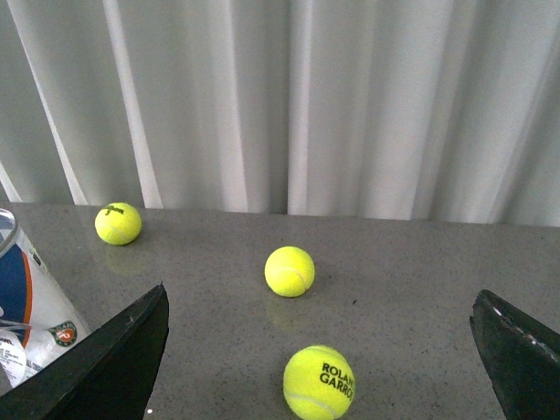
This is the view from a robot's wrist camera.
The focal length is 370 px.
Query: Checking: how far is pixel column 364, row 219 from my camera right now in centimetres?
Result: 67.4
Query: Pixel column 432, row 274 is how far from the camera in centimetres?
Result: 53.7
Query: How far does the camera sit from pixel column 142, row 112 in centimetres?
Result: 60.1
